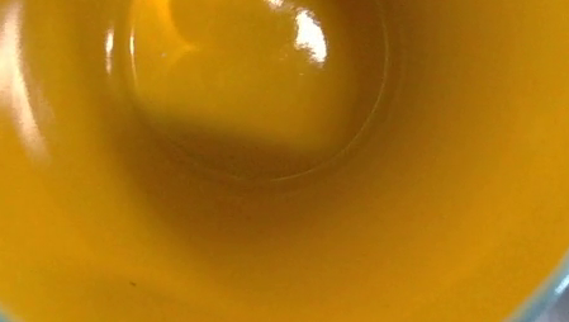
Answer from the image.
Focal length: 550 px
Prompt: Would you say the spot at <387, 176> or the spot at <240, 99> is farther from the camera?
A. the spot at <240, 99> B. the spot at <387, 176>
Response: A.

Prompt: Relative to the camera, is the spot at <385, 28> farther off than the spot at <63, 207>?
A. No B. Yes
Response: B.

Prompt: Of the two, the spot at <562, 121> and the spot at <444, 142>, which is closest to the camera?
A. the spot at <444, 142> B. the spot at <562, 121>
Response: B.

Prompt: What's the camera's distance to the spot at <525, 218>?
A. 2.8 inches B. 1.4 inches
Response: A.

